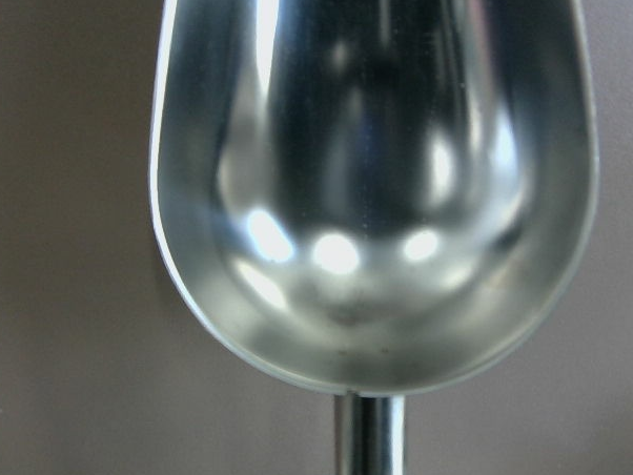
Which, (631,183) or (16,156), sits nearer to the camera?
(16,156)

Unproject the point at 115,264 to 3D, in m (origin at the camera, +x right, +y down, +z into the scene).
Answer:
(-0.066, 0.009, 0.161)

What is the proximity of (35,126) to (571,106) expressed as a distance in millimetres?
163

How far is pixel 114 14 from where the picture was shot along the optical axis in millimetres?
133

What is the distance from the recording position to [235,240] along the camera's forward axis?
0.135 metres

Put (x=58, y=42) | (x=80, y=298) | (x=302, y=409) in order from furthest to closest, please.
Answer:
(x=302, y=409) > (x=80, y=298) > (x=58, y=42)

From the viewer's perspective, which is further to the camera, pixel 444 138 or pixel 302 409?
pixel 302 409

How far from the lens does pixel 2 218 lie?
0.150 m

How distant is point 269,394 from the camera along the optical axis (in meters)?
0.192

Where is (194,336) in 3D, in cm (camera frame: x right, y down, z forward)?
(-4.4, 3.6, 17.6)

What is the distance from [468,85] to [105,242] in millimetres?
122

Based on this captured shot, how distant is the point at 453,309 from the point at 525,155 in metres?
0.053

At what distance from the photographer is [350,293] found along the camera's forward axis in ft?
0.430

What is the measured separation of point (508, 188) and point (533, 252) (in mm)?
22

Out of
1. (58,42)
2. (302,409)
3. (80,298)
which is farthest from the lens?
(302,409)

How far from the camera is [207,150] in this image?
13.8 cm

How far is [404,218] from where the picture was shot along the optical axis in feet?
0.455

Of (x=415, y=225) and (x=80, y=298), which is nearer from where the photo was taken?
(x=415, y=225)

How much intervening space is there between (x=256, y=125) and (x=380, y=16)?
0.044 metres

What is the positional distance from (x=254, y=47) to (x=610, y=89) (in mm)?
121

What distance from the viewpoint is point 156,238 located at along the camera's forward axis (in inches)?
6.30

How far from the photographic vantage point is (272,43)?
5.19 inches

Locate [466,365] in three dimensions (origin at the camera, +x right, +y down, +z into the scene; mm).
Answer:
(39, 33, 127)
